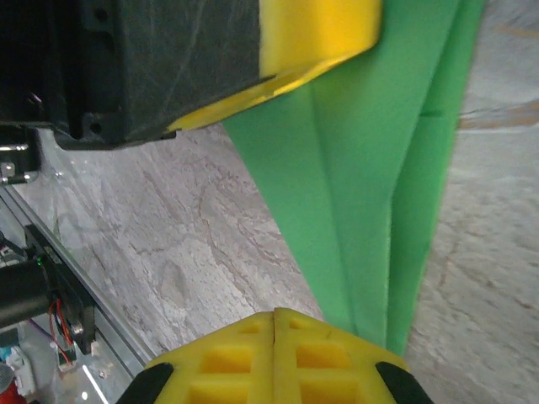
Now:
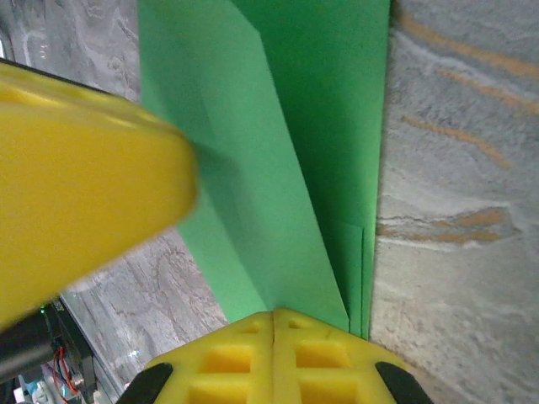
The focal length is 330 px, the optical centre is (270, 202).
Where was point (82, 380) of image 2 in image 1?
[81, 329]
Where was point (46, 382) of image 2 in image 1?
[22, 347]
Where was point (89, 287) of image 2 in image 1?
[103, 232]
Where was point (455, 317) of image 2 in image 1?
[517, 186]
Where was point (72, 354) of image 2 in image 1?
[71, 306]
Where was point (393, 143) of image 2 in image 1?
[481, 49]
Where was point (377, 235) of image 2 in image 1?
[456, 128]
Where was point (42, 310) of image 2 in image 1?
[39, 263]
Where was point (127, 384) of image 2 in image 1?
[139, 324]
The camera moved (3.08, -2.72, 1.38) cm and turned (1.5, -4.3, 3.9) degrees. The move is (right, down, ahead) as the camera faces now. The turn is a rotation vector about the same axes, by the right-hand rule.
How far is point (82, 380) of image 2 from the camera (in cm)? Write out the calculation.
Match in image 1: (81, 329)
Lens distortion: small
Corrected for the turn = (81, 329) rotated by (-1.5, 4.3, -3.9) degrees = (120, 345)
Parallax in x = 120 - 82 = 38 px
Pixels from centre = 120 - 270 = -150 px
Depth = (focal length × move right - pixels from centre × move ahead) / parallax = (330 × 3.08 - (-150) × 1.38) / 38 = (1016.4 - (-207)) / 38 = 1223.4 / 38 = 32.2 cm
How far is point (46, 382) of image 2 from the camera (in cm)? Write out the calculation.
Match in image 1: (22, 347)
Lens distortion: small
Corrected for the turn = (22, 347) rotated by (-1.5, 4.3, -3.9) degrees = (66, 365)
Parallax in x = 66 - 46 = 20 px
Pixels from centre = 66 - 270 = -204 px
Depth = (focal length × move right - pixels from centre × move ahead) / parallax = (330 × 3.08 - (-204) × 1.38) / 20 = (1016.4 - (-281.52)) / 20 = 1297.92 / 20 = 64.9 cm
